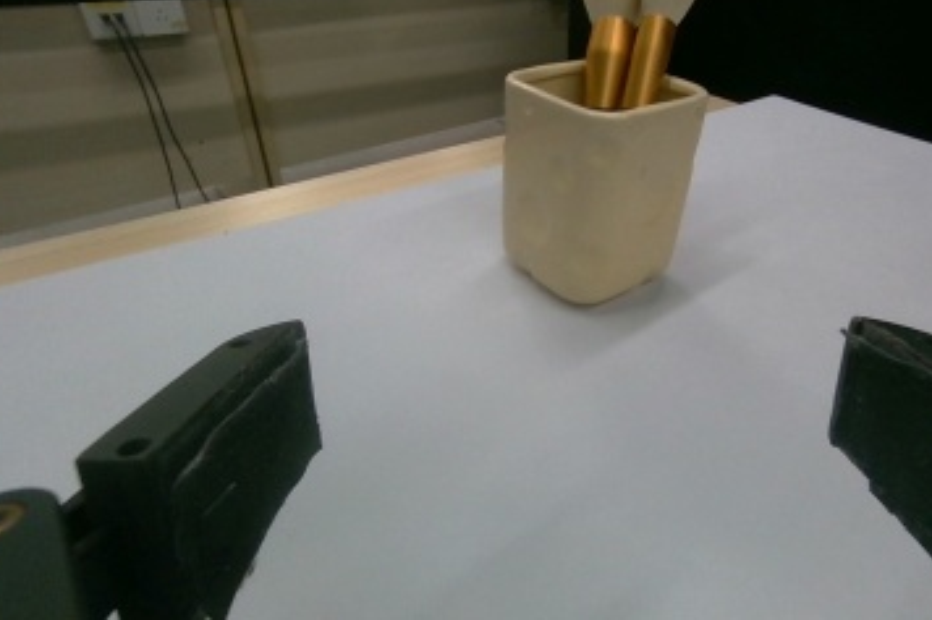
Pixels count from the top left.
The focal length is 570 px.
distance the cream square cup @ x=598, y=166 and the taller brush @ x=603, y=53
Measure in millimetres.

79 millimetres.

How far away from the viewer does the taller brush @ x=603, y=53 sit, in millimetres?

294 millimetres.

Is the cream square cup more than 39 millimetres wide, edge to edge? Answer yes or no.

Yes.

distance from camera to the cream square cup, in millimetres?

256 millimetres.

